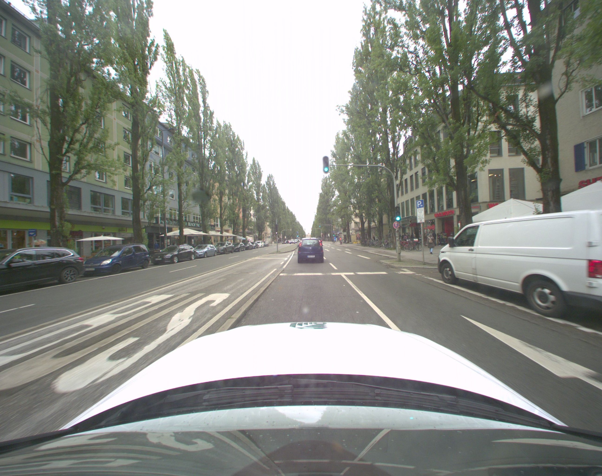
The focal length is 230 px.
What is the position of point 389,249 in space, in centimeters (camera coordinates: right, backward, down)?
(908, -2425, 141)

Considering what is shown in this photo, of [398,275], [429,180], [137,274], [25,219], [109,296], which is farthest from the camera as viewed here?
[25,219]

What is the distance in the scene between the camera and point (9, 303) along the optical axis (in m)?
6.66

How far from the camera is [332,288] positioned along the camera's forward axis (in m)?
6.86

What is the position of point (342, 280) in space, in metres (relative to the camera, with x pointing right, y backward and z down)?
(1.35, -8.03, 1.54)

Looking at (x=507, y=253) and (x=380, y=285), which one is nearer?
(x=507, y=253)

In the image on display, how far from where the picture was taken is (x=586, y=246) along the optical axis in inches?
145

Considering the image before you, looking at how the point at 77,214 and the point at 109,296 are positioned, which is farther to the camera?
the point at 77,214

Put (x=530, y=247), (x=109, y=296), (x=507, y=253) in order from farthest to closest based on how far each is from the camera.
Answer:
(x=109, y=296)
(x=507, y=253)
(x=530, y=247)

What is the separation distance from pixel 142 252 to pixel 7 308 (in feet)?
32.1

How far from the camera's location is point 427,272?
9.78 m

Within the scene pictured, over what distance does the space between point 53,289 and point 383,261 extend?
1527 centimetres

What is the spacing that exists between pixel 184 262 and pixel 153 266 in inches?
97.4

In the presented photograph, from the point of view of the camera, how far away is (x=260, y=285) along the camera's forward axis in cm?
713

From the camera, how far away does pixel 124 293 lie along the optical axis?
7.36 metres

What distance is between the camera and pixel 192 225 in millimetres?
40046

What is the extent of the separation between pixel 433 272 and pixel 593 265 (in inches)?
249

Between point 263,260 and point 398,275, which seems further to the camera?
point 263,260

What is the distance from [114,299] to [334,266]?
353 inches

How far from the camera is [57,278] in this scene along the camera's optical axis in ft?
31.7

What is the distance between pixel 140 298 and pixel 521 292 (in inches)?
353

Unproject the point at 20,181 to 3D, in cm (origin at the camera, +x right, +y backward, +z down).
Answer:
(-2356, -1866, -447)

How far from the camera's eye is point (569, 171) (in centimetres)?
1410
